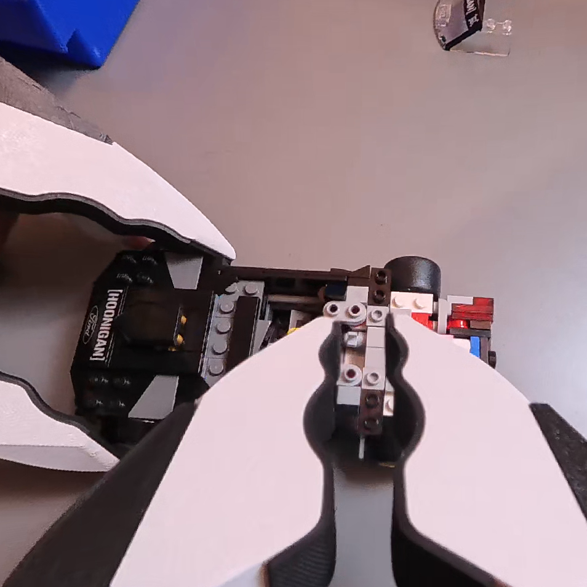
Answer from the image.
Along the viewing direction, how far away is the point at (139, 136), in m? 0.269 m.
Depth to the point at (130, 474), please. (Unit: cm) 8.2 cm.
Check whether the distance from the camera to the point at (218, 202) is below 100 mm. No.
